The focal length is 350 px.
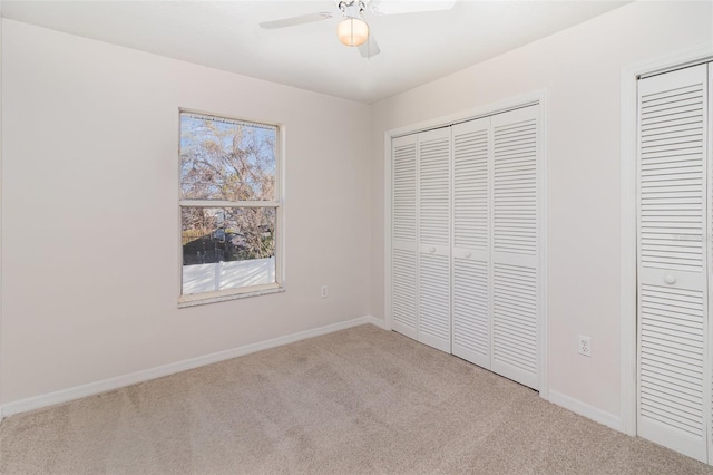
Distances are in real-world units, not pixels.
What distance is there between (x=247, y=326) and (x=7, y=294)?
1603 millimetres

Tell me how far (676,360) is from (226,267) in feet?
10.3

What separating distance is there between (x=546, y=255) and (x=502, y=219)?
423 mm

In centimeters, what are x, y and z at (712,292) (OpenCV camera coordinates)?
(176, 27, 173)

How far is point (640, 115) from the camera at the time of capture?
194cm

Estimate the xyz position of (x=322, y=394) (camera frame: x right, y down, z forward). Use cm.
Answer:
(-24, 110, 245)

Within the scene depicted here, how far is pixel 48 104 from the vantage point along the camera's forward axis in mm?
2275

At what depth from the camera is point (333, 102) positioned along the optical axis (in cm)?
362

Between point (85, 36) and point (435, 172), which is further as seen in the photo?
point (435, 172)

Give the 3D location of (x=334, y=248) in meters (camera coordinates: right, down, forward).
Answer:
(-0.23, 0.11, 3.69)

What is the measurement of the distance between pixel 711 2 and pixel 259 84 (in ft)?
9.72

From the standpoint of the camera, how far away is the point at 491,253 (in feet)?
8.98

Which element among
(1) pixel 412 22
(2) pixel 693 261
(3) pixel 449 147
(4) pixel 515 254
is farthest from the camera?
(3) pixel 449 147

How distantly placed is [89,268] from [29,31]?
1.54 meters

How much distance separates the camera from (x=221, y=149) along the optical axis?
3.04 meters

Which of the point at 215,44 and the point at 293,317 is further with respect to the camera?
the point at 293,317

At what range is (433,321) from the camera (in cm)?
325

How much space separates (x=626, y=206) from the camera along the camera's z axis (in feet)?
6.48

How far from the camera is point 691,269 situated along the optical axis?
5.86ft

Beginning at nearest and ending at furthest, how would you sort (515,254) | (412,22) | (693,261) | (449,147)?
1. (693,261)
2. (412,22)
3. (515,254)
4. (449,147)

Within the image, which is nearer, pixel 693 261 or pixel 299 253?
pixel 693 261

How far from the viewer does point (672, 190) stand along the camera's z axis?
184cm

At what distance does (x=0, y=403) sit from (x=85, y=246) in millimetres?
1047
